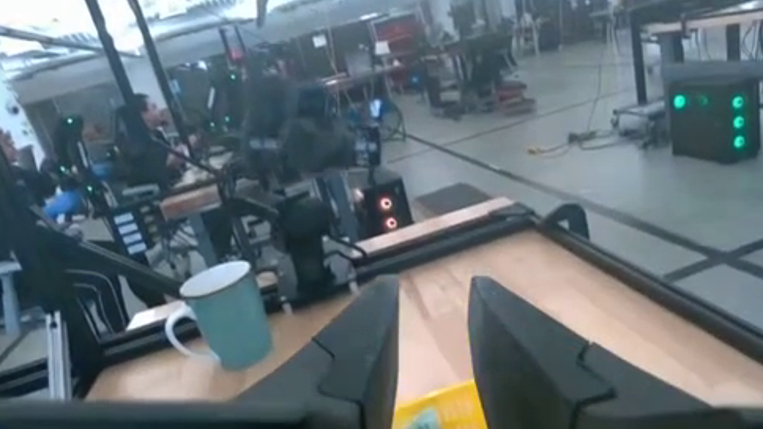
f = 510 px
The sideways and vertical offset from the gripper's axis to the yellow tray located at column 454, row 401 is 0.05 m to the right and 0.24 m down.
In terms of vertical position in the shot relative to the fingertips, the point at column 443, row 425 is further down.
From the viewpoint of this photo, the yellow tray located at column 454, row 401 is 0.43 m away.
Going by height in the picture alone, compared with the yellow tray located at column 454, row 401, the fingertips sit higher.
